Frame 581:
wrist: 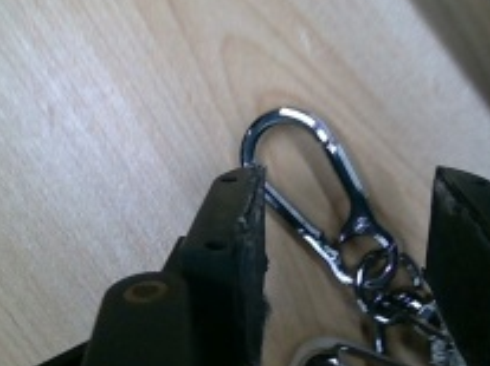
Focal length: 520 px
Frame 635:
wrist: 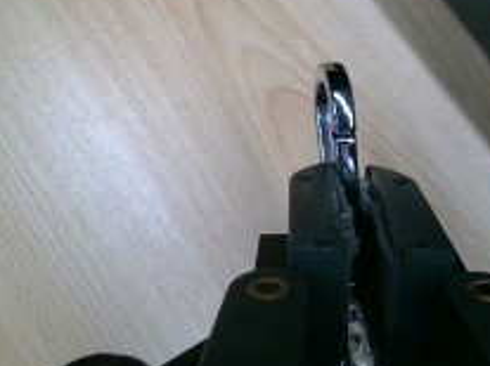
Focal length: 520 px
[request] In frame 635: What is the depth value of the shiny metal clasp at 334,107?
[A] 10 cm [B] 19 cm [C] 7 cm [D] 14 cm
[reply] A
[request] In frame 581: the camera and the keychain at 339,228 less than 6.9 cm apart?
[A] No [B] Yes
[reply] A
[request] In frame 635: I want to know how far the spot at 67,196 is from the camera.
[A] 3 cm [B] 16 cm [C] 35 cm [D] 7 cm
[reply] B
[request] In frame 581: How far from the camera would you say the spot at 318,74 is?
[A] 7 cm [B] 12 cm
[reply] B
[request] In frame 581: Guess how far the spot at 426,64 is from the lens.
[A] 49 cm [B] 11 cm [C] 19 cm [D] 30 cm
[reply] B
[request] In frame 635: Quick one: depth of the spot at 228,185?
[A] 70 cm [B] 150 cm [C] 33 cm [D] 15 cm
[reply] D
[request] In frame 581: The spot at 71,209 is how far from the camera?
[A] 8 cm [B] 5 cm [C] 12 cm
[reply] C
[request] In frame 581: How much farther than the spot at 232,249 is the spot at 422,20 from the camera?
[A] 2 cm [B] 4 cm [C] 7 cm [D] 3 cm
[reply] B
